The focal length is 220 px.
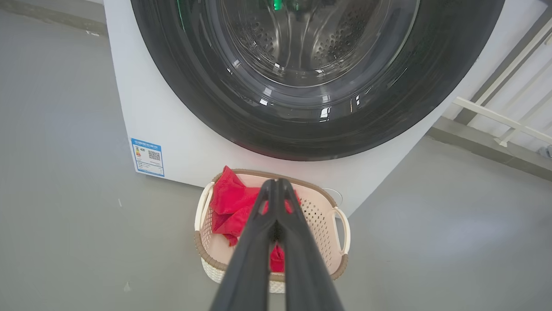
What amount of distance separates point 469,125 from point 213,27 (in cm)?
191.3

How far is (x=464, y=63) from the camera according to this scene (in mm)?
309

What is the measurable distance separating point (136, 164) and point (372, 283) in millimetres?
697

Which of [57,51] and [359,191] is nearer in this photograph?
[359,191]

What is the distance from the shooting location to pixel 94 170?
583 mm

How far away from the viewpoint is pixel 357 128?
1.310ft

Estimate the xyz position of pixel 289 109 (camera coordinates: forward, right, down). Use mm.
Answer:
(418, 27, -87)

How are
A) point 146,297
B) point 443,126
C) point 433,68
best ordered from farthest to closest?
point 443,126 → point 146,297 → point 433,68

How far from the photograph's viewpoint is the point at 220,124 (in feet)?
1.365

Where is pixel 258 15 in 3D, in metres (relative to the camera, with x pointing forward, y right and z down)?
(0.367, -0.028, -0.231)

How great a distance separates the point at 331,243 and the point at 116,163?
0.621m

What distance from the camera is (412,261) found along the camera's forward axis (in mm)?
651

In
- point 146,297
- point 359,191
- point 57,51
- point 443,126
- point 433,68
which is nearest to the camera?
point 433,68

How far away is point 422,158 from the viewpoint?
1.164m

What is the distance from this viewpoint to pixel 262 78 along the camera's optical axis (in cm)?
41.6

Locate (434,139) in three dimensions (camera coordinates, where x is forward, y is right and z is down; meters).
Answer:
(1.413, 1.043, -0.108)

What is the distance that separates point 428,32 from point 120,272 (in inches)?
27.09

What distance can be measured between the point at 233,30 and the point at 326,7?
155 millimetres

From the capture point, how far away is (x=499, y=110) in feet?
4.533

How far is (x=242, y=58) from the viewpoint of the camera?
39.7 cm

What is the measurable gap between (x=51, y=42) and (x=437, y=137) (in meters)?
2.167

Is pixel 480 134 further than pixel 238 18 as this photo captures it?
Yes

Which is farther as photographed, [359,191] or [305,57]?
[359,191]
